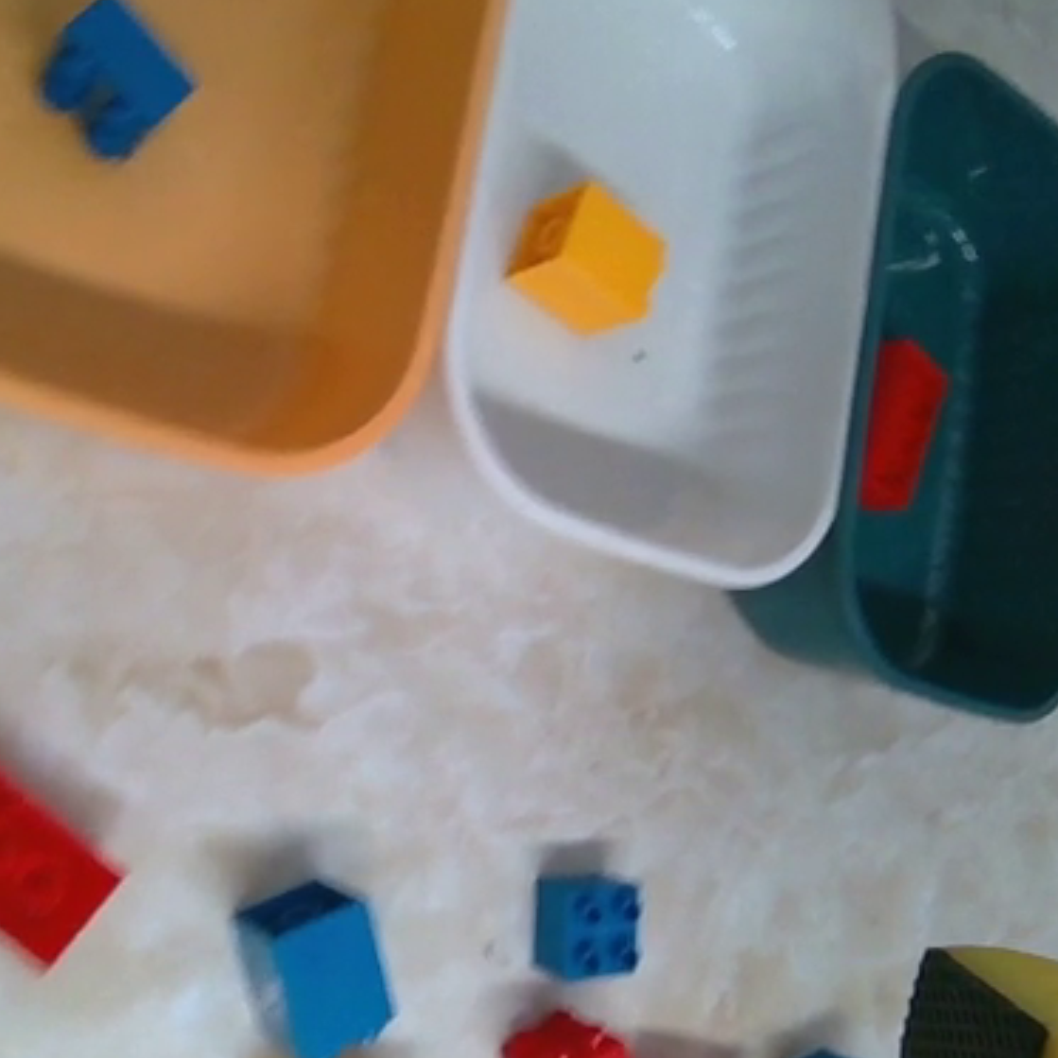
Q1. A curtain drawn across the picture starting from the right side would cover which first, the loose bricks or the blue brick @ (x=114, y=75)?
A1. The loose bricks

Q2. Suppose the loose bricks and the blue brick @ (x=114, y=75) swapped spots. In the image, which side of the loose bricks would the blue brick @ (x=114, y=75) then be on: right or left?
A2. Right

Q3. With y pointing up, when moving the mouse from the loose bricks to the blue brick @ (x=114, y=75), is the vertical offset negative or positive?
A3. Positive

